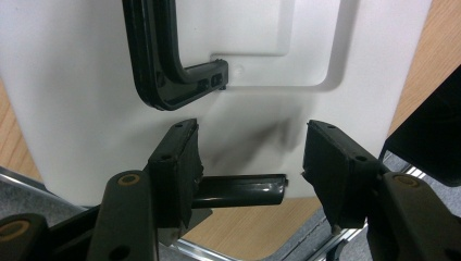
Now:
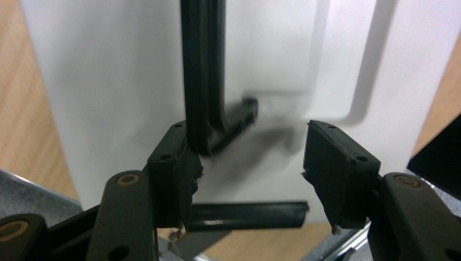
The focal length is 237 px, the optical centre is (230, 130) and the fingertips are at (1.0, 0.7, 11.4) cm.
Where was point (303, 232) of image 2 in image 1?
[287, 206]
